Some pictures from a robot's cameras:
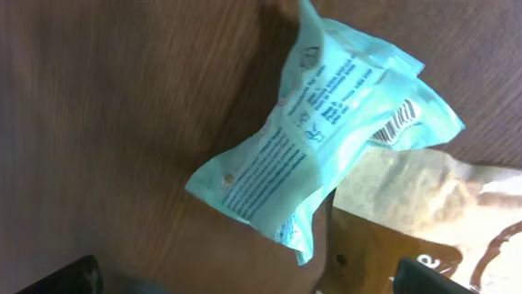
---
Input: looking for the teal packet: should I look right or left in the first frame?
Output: right
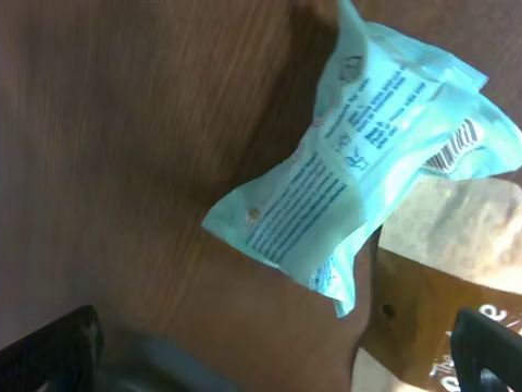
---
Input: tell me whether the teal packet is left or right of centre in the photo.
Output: right
